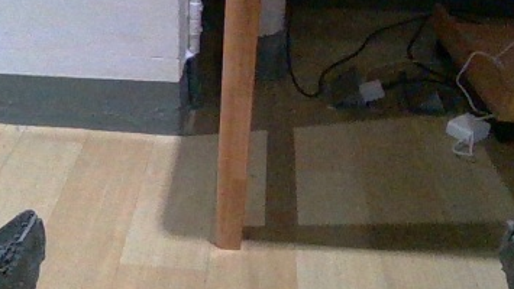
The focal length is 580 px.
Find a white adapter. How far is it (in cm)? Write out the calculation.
Pixel: (464, 129)
Edge pixels: (449, 121), (485, 138)
Size in the image = √((485 − 449)² + (138 − 121)²) = 40 px
Actual size ≈ 7.0 cm
Distance = focal length × actual size ÷ size in the image = 580 × 7.0 ÷ 40 = 101.5 cm
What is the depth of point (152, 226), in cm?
85.7
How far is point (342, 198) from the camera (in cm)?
91.4
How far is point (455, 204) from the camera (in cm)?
91.5
